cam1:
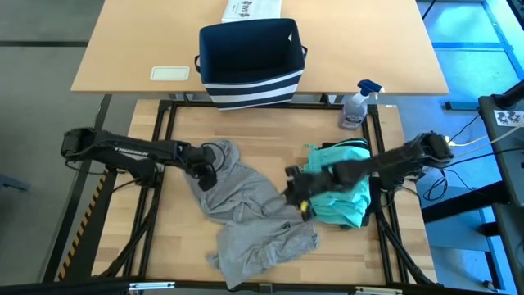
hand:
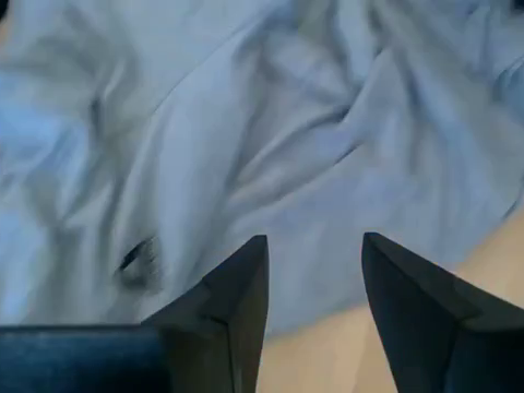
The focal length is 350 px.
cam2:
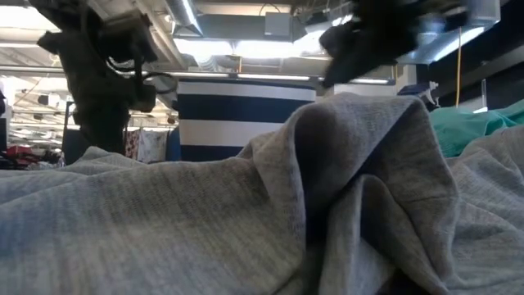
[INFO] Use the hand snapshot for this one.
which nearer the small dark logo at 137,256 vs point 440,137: small dark logo at 137,256
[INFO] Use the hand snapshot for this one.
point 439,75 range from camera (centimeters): 28.3
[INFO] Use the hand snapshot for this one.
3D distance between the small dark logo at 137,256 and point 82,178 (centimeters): 6.2
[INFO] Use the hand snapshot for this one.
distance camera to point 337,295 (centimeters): 23.2
